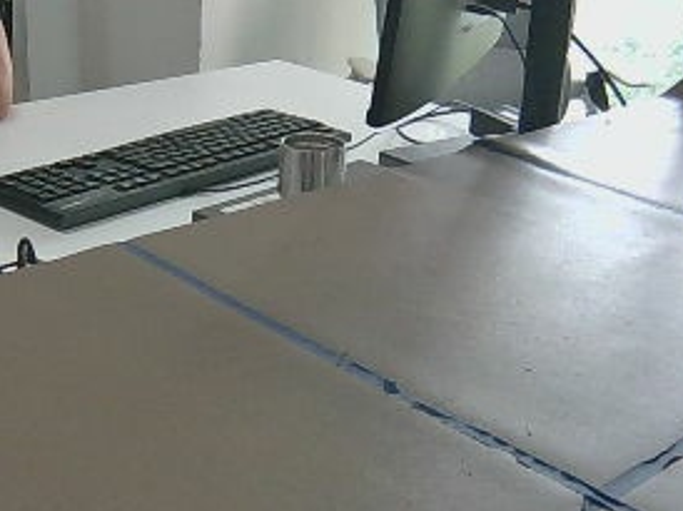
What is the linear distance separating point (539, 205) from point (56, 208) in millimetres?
458

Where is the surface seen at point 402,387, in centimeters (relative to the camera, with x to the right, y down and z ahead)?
(3.4, 7.4, 65.0)

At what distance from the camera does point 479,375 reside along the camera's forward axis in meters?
0.669

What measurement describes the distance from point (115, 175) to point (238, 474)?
692 mm

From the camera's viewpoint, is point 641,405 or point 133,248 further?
point 133,248

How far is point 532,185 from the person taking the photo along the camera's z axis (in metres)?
1.003

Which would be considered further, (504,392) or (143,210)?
(143,210)

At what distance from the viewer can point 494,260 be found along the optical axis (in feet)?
2.738

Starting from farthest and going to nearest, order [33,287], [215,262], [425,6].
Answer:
[425,6] → [215,262] → [33,287]

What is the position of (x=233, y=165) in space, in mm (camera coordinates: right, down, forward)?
(-117, -96, 1250)

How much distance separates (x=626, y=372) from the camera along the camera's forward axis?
68.5 cm

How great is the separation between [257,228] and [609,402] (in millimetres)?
319

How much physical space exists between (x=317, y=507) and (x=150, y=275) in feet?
0.929

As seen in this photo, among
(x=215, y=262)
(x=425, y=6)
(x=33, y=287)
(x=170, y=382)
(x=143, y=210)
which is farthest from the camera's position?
(x=143, y=210)

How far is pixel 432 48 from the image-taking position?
1.062 m

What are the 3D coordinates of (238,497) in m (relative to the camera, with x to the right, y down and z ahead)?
(-0.048, 0.114, 0.538)

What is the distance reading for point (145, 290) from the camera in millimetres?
748

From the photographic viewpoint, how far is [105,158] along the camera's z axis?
1244mm

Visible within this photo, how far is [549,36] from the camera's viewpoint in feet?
3.849

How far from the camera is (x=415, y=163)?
1038mm

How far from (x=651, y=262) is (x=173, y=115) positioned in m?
0.784

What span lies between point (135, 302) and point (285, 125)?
0.701 metres

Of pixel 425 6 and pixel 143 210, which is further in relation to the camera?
pixel 143 210
